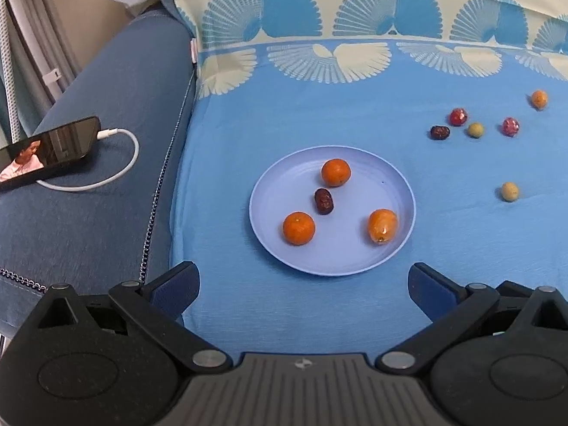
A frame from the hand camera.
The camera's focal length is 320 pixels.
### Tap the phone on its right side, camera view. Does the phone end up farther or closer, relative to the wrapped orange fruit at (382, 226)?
farther

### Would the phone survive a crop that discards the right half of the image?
yes

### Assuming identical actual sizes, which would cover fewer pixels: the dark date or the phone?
the dark date

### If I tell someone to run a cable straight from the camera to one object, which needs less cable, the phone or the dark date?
the phone

